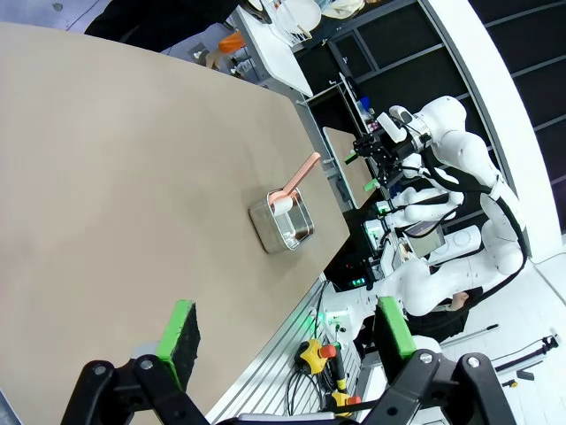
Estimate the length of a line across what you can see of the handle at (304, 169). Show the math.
Physical size: about 10.7 cm
Opposite edges: (285, 192), (318, 153)
Apparent size = sqrt((318 - 285)^2 + (192 - 153)^2) = 51 px
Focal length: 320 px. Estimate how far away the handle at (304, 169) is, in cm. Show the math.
Depth = focal length * physical size / apparent size = 320 * 10.7 / 51 = 67.1 cm
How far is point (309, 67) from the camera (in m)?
4.054
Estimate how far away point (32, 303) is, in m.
0.234
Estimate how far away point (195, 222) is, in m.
0.492
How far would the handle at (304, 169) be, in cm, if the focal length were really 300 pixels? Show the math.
Depth = focal length * physical size / apparent size = 300 * 10.7 / 51 = 62.9 cm
